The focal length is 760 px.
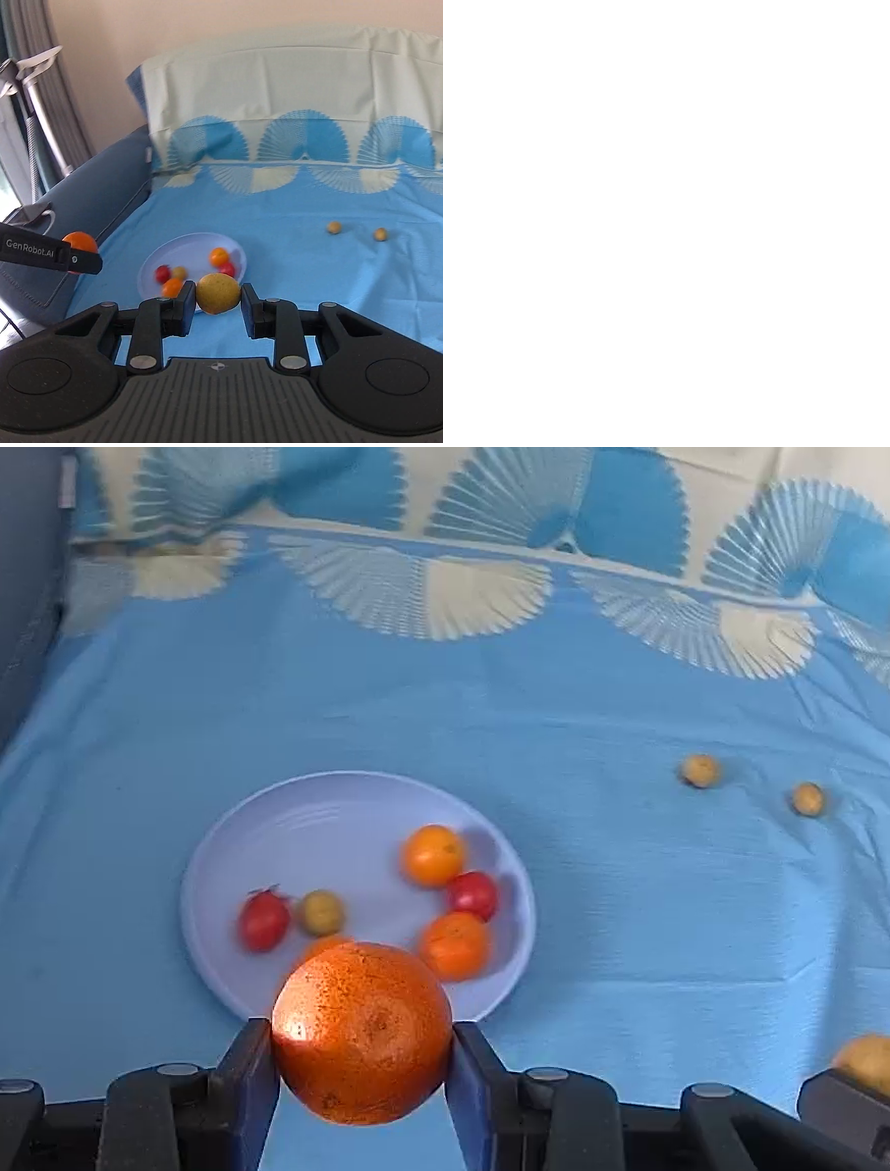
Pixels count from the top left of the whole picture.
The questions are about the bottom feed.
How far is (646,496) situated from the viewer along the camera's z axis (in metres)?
0.70

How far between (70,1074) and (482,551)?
0.59 m

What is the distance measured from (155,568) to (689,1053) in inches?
23.22

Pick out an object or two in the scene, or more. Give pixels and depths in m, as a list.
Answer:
- orange mandarin (363, 1033): 0.124 m
- pale blue plate (225, 878): 0.422 m

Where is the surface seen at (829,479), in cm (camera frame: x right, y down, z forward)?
(42.4, -35.9, 69.4)

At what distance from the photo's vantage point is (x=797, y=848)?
0.53 m

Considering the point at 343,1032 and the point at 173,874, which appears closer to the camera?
the point at 343,1032

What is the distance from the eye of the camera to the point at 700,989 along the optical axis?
433 millimetres

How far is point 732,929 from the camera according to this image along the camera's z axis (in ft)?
1.54

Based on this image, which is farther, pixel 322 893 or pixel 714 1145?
pixel 322 893

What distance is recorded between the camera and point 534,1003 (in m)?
0.41

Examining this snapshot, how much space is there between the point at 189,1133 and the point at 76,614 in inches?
24.17

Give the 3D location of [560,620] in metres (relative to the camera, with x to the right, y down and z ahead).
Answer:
(0.108, -0.173, 0.678)

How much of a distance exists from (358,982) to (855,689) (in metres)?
0.72

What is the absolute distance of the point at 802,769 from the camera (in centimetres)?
58.9

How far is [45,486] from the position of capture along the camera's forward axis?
552 mm

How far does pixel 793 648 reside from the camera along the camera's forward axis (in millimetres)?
708

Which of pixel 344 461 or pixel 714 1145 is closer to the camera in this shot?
pixel 714 1145
